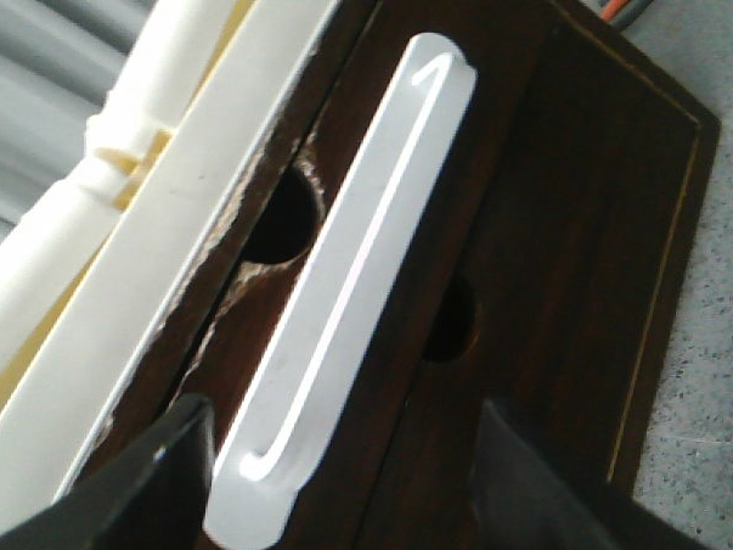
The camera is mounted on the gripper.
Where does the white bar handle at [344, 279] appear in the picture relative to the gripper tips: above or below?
Above.
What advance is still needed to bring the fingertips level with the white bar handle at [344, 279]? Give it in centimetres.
8.8cm.
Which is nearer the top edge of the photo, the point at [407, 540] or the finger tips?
The finger tips.
